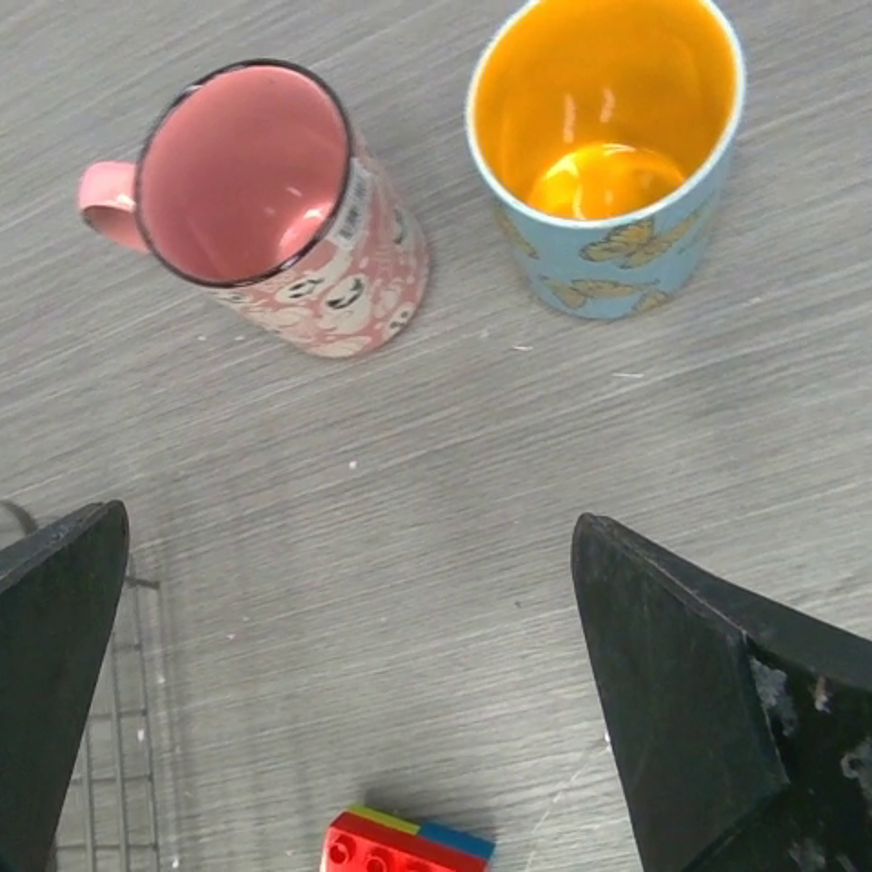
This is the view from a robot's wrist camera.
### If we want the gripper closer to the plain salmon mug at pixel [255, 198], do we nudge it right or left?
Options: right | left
left

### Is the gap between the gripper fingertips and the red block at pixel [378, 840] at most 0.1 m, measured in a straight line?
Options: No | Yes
No

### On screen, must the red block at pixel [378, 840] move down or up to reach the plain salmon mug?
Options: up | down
up

